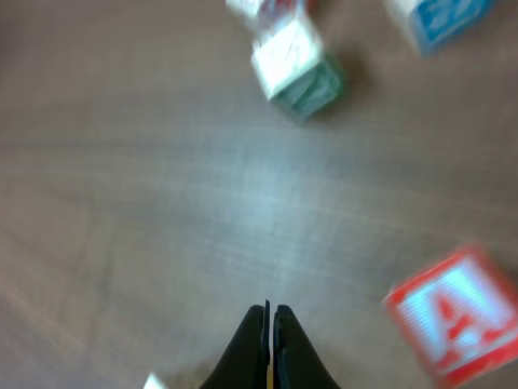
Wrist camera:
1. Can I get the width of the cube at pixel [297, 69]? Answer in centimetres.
3.2 centimeters.
